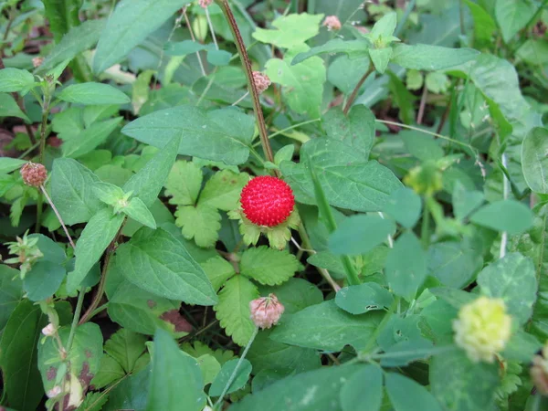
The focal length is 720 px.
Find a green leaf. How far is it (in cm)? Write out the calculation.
Location: (198, 131)
Edges: (126, 125), (252, 138)
Apparent size = √((252 - 126)² + (138 - 125)²) = 127 px
Actual size ≈ 3.2 cm
Depth = focal length · actual size / apparent size = 720 · 3.2 / 127 = 18.1 cm
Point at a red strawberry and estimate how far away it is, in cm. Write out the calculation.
Location: (267, 201)
Edges: (241, 196), (294, 205)
Apparent size = √((294 - 241)² + (205 - 196)²) = 54 px
Actual size ≈ 1.3 cm
Depth = focal length · actual size / apparent size = 720 · 1.3 / 54 = 17.3 cm
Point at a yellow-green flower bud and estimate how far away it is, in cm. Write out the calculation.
Location: (482, 329)
Edges: (475, 362), (489, 298)
Apparent size = √((489 - 475)² + (362 - 298)²) = 66 px
Actual size ≈ 1.1 cm
Depth = focal length · actual size / apparent size = 720 · 1.1 / 66 = 12.0 cm
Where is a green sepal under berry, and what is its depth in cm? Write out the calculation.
Location: (270, 232)
Edges: (228, 217), (296, 228)
Apparent size = √((296 - 228)² + (228 - 217)²) = 69 px
Actual size ≈ 1.7 cm
Depth = focal length · actual size / apparent size = 720 · 1.7 / 69 = 17.7 cm
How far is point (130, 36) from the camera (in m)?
0.150
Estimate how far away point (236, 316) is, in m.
0.176
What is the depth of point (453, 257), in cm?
13.3
